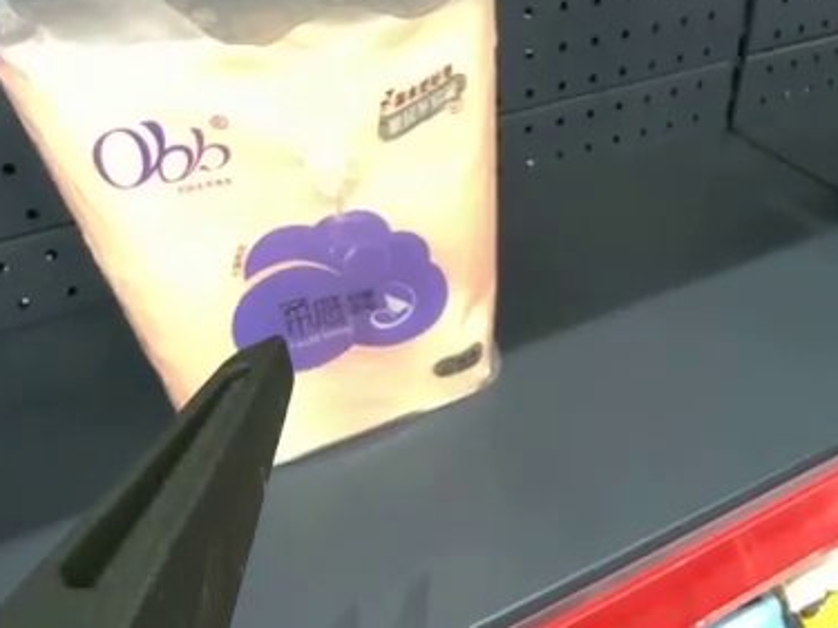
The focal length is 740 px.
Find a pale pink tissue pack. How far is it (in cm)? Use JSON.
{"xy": [258, 117], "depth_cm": 25.0}
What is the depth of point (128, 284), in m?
0.285
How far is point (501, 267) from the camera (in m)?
0.461
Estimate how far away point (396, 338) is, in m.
0.334
